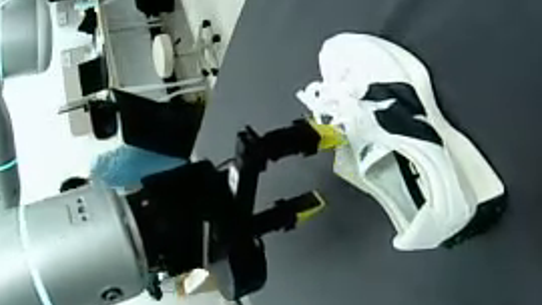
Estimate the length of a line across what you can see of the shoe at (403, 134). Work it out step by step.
Real size ≈ 12.5 cm
Endpoints: (343, 175), (440, 111)
Size in the image = √((440 - 343)² + (175 - 111)²) = 116 px
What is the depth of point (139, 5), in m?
3.393
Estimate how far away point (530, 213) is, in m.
0.363
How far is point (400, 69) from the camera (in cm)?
43.3
